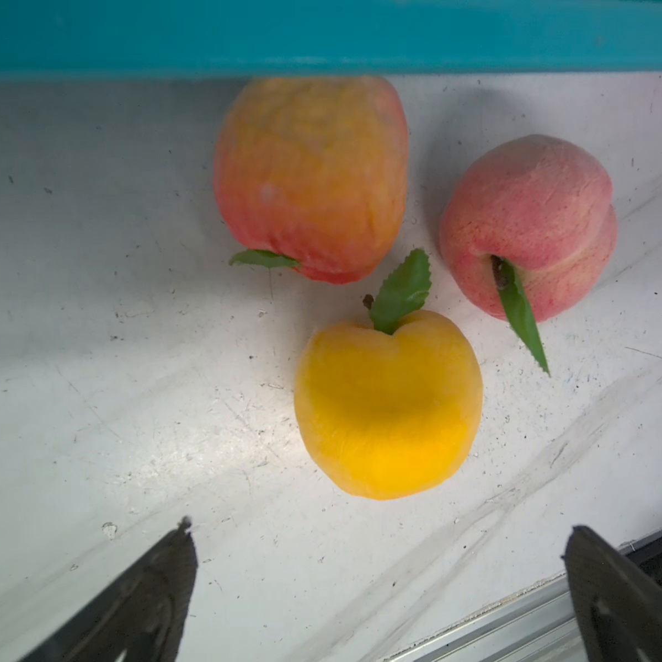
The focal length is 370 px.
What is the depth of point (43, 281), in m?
0.136
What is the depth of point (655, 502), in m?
0.316
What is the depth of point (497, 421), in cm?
23.2
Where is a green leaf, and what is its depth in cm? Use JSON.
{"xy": [406, 286], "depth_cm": 14.3}
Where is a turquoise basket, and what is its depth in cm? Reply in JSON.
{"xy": [594, 37], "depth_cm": 7.9}
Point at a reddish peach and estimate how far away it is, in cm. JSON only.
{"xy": [528, 210], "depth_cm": 13.5}
